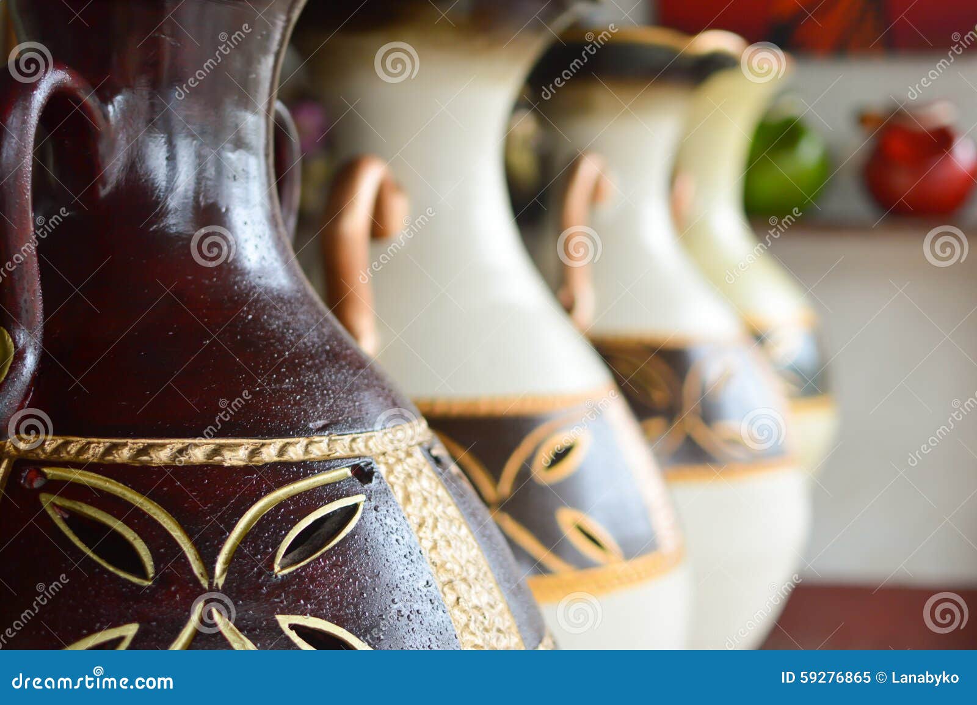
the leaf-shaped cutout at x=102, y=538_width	0.7 inches
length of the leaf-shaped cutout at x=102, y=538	2.2 inches
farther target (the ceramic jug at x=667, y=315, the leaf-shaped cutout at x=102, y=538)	The ceramic jug
